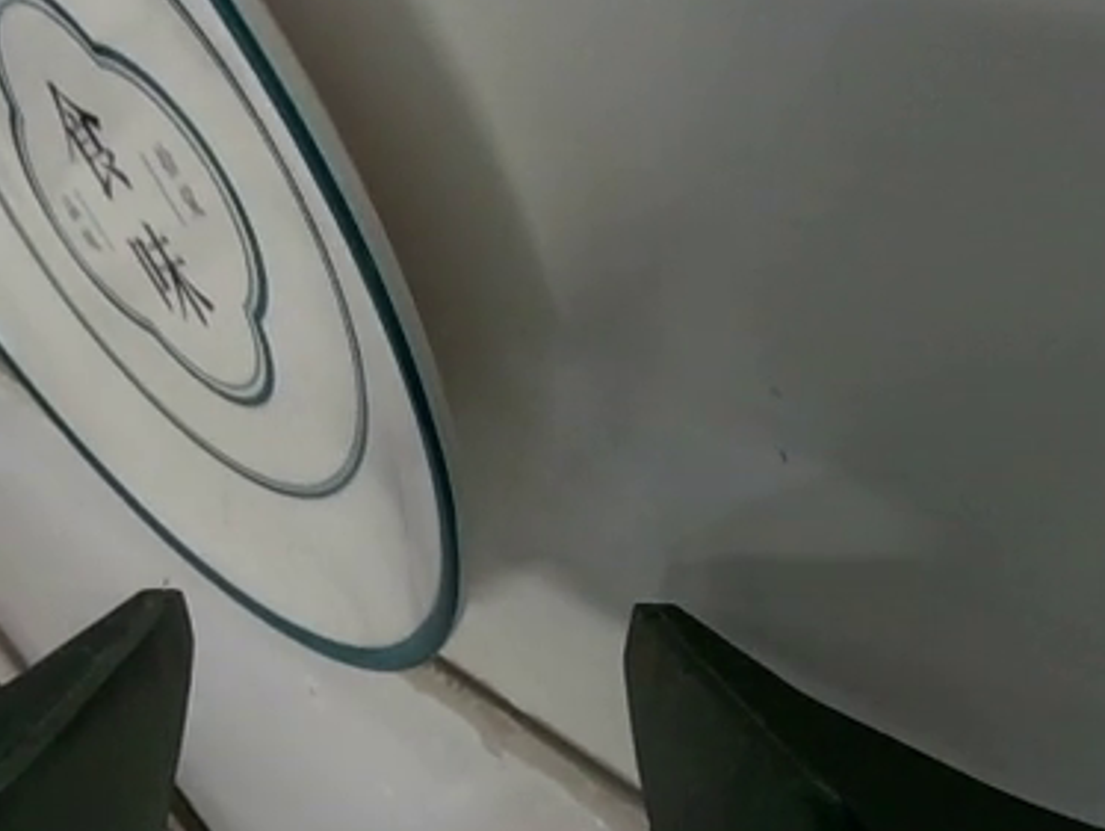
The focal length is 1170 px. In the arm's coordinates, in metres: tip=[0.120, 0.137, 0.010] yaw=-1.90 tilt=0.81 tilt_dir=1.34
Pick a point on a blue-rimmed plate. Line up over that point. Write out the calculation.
Blue-rimmed plate: at (54, 72)
Spot straight below the gripper: (536, 514)
Offset right in the image ~ -0.099 m
Offset up in the image ~ 0.023 m
Image right, in the arm's axes = (cos(yaw), sin(yaw)) = (cos(-1.90), sin(-1.90)) = (-0.323, -0.946)
Image up, in the arm's axes = (-sin(yaw), cos(yaw)) = (0.946, -0.323)
Move = offset right * image right + offset up * image up = -0.099 * (-0.323, -0.946) + 0.023 * (0.946, -0.323) = (0.054, 0.086) m
Target = tip + move = (0.120, 0.137) + (0.054, 0.086) = (0.174, 0.223) m
Distance to move = sqrt(0.054**2 + 0.086**2) = 0.102 m
Lined up before the move (within 0.02 m)? 0.102 >= 0.02, so no
